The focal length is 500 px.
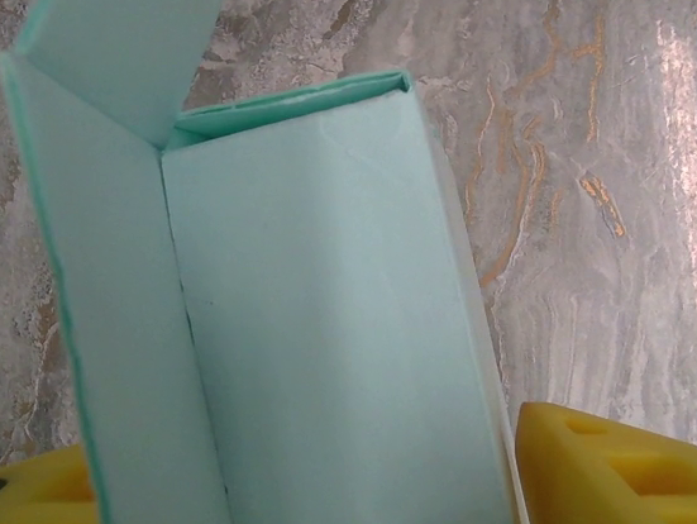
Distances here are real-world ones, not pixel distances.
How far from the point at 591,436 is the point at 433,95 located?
129mm

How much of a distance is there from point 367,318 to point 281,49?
142 millimetres

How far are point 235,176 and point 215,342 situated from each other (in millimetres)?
24

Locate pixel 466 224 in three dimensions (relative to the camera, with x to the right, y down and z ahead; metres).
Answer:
(0.041, -0.013, 0.172)

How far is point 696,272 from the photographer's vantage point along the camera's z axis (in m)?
0.159

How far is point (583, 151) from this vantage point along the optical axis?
0.164 metres

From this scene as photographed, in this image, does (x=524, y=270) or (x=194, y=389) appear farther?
(x=524, y=270)

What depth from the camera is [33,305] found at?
0.202 m

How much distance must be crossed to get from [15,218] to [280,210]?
0.180 metres

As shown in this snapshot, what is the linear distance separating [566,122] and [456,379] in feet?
0.419

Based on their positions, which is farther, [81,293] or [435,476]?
[435,476]

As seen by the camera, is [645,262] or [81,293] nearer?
[81,293]

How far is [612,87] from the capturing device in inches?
6.35

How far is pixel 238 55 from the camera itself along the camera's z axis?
184mm

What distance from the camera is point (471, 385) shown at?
0.071m

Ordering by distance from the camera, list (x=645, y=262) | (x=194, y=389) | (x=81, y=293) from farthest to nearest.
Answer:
1. (x=645, y=262)
2. (x=194, y=389)
3. (x=81, y=293)

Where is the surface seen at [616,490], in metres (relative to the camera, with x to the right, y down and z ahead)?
(0.033, 0.028, 0.061)

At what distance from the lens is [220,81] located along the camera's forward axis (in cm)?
18.5

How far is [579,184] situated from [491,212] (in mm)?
31

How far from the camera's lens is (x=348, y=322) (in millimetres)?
71

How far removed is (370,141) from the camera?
0.070m

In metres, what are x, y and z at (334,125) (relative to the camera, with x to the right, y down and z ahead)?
(-0.002, -0.019, 0.070)

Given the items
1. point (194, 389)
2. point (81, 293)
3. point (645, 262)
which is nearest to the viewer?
point (81, 293)
